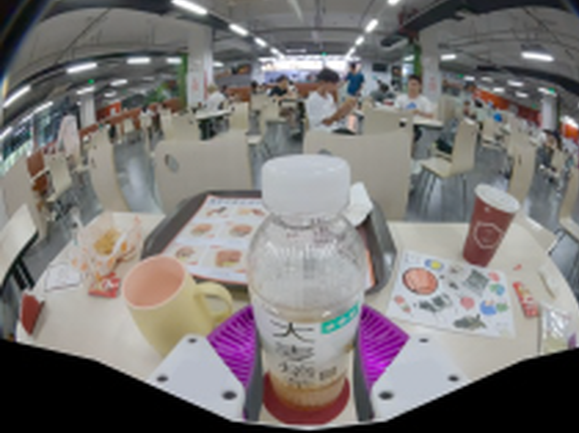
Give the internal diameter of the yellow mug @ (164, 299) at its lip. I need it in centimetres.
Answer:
8.0
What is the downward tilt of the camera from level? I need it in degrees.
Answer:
31
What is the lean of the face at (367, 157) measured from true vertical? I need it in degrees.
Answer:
17
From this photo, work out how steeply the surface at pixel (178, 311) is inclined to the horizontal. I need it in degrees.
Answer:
82
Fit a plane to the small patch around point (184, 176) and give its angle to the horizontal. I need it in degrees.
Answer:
74
